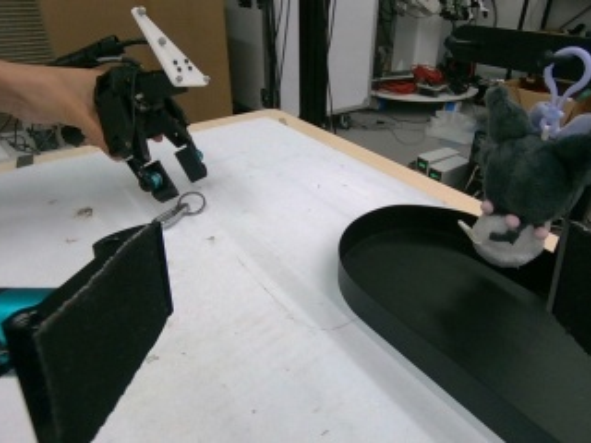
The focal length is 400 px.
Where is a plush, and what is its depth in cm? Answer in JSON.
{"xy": [540, 167], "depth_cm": 25.6}
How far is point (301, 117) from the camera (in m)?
1.57
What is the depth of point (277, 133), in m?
0.64
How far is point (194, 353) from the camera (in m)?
0.28
